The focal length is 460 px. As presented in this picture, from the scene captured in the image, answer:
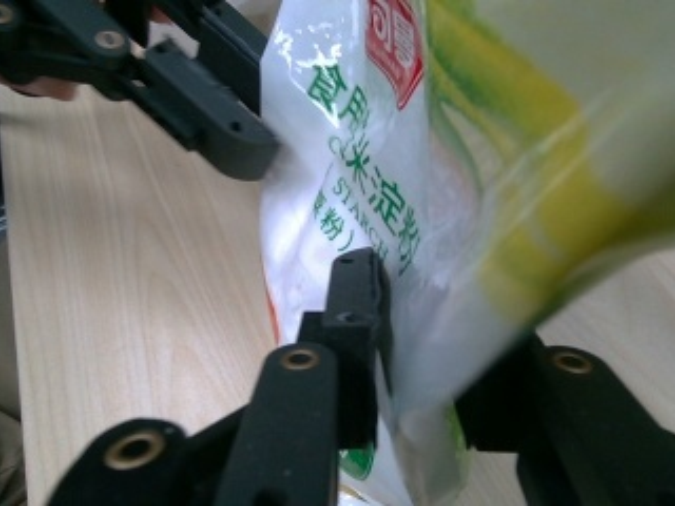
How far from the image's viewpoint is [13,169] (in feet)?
0.953

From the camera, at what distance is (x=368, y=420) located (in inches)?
2.89

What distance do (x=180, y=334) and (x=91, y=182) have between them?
0.124 m

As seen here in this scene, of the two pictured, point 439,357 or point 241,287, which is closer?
point 439,357

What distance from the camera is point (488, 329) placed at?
72 millimetres

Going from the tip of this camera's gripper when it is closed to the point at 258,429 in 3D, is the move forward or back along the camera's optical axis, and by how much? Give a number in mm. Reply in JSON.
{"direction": "back", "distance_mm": 57}

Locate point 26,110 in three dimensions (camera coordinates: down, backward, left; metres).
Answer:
(-0.097, -0.323, 0.212)

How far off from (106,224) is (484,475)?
22.0 centimetres

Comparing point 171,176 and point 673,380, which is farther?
point 171,176

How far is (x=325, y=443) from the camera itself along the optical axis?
0.052m

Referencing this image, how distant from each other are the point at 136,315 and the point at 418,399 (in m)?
0.175

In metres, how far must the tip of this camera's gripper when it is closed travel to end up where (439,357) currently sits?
0.037

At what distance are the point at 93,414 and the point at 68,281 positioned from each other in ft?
0.246

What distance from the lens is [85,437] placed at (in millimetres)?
191

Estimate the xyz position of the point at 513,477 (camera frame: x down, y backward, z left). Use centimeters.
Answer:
(7.7, -15.3, -6.0)

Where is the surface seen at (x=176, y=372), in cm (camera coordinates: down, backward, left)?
(5.1, -19.9, 6.8)

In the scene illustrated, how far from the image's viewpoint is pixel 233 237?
0.232 meters

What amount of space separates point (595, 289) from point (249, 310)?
0.485 feet

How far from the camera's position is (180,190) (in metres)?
0.256

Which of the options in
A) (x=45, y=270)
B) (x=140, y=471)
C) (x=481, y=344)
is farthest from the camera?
(x=45, y=270)

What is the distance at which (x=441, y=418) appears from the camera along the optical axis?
0.262 ft

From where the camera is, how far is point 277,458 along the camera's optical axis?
50 mm

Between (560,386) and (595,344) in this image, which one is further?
(595,344)

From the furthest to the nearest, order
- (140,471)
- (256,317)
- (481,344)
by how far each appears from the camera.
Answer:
1. (256,317)
2. (481,344)
3. (140,471)

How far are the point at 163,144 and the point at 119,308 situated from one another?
0.108 m

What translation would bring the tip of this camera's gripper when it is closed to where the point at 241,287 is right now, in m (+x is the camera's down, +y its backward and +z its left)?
(0.010, -0.104, 0.059)

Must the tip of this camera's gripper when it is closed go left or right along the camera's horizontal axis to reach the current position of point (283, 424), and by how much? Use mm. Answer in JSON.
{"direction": "left", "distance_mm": 21}
